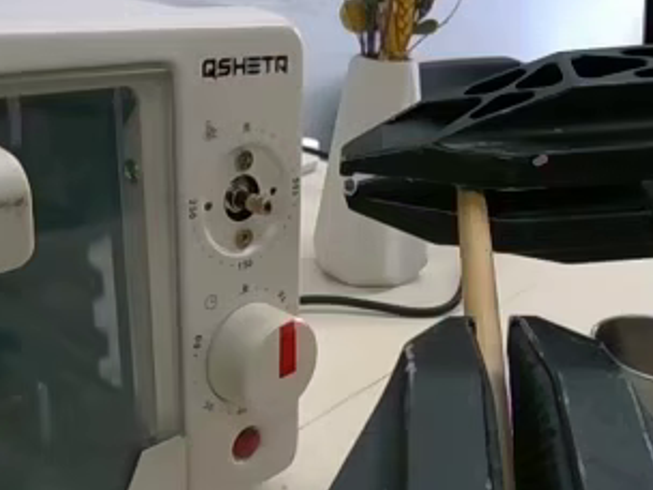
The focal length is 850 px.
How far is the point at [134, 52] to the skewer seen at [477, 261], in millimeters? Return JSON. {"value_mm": 151}
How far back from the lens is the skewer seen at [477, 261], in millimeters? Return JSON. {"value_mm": 116}
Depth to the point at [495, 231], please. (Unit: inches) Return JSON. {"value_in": 5.1}
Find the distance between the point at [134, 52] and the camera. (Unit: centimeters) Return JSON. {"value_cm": 23.8}
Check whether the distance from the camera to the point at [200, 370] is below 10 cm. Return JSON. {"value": false}
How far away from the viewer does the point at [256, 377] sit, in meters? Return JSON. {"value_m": 0.287}
